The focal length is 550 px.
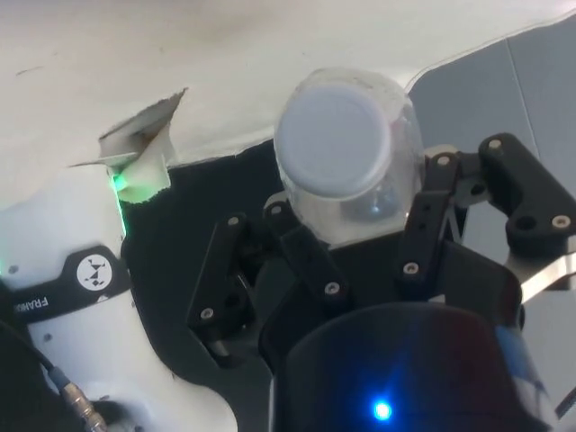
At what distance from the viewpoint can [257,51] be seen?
1.336 feet

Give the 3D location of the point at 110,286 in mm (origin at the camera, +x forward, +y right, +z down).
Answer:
(572, -186, 64)

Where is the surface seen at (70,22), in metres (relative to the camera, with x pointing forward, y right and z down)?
(0.262, -0.104, -0.096)

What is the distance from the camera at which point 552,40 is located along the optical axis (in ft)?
3.80

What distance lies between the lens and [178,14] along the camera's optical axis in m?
0.29

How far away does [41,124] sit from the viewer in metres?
0.43

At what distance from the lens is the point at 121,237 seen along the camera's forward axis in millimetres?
631

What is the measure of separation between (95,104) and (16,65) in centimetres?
12.3

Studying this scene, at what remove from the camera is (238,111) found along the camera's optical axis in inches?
24.34

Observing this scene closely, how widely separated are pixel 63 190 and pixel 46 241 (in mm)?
53

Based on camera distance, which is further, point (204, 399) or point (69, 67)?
point (204, 399)

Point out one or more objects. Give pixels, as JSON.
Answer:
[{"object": "cap", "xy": [333, 139]}]

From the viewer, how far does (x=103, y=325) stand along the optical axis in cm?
56.7

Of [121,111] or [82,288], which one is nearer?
[121,111]

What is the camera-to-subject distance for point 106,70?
1.141ft

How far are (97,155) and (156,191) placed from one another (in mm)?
142

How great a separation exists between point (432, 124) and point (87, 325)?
98.4 centimetres
